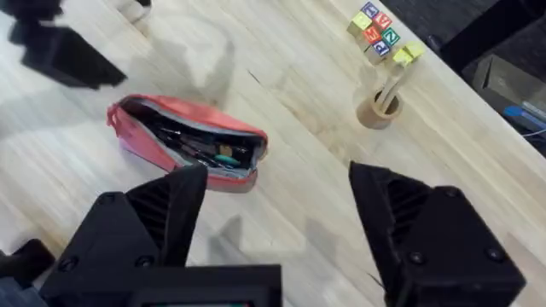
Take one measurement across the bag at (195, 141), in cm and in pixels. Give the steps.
Real size ≈ 22.1 cm
Endpoints: (109, 106), (256, 166)
Size in pixels = √((256 − 109)² + (166 − 106)²) = 159 px
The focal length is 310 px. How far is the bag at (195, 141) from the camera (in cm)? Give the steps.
Distance = focal length × real size / size in pixels = 310 × 22.1 / 159 = 43.1 cm
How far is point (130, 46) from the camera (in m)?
0.53
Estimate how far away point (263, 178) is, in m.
0.52
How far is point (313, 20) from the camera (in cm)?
60.4
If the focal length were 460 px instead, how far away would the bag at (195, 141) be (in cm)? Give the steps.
Distance = focal length × real size / size in pixels = 460 × 22.1 / 159 = 63.9 cm
